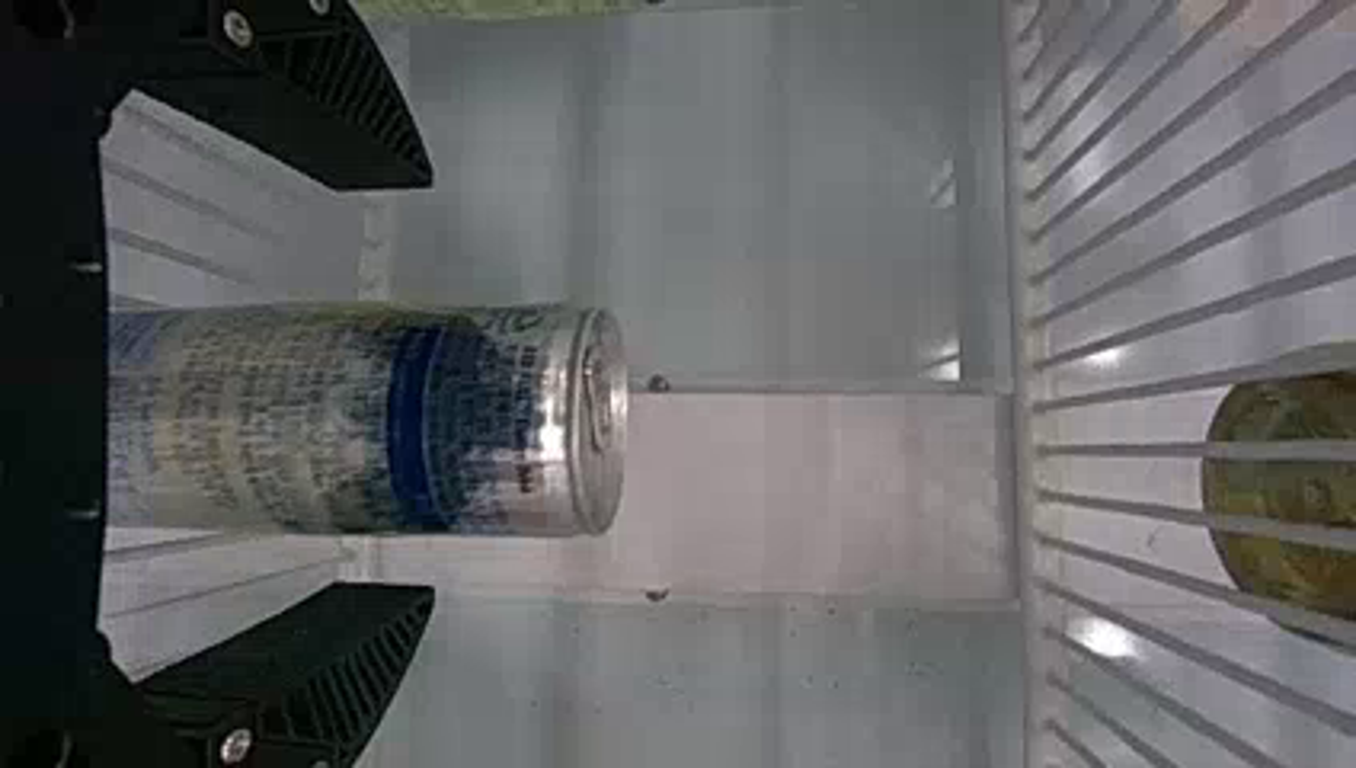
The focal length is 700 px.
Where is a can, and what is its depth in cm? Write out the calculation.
Location: (318, 417)
Endpoints: (367, 305), (367, 532)
Size in pixels = 532 - 305 = 227 px
Real size ≈ 4.9 cm
Distance from the camera = focal length · real size / size in pixels = 700 · 4.9 / 227 = 15.1 cm
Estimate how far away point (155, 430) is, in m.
0.142
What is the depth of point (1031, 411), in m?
0.267
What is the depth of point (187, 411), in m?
0.141
